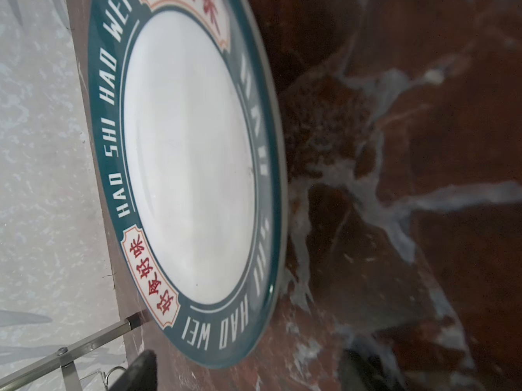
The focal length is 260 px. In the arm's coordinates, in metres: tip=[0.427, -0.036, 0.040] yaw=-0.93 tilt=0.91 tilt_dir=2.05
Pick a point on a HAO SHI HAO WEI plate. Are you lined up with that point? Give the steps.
HAO SHI HAO WEI plate: pixel (186, 121)
Spot straight below the gripper: (297, 323)
Error right in the image ≈ -0.076 m
Error up in the image ≈ 0.075 m
Image right, in the arm's axes = (cos(yaw), sin(yaw)) = (cos(-0.93), sin(-0.93)) = (0.598, -0.802)
Image up, in the arm's axes = (-sin(yaw), cos(yaw)) = (0.802, 0.598)
Move = error right * image right + error up * image up = -0.076 * (0.598, -0.802) + 0.075 * (0.802, 0.598) = (0.015, 0.106) m
New position = tip + move = (0.427, -0.036) + (0.015, 0.106) = (0.442, 0.070) m
Length of the move = sqrt(0.015^2 + 0.106^2) = 0.107 m
Lined up (within 0.02 m)? 0.107 >= 0.02, so no
